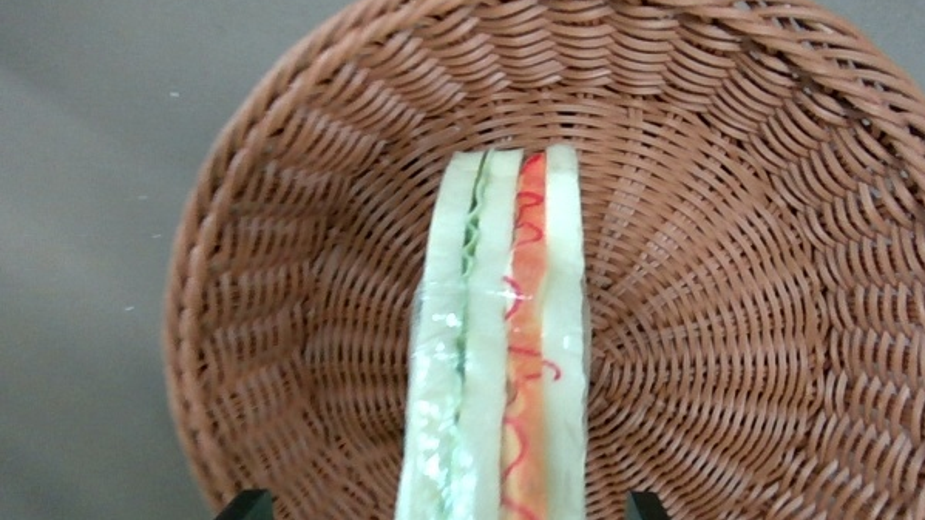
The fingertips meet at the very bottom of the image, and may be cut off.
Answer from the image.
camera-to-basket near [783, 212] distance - 0.232 meters
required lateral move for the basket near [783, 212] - right
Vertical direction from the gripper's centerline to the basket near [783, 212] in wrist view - up
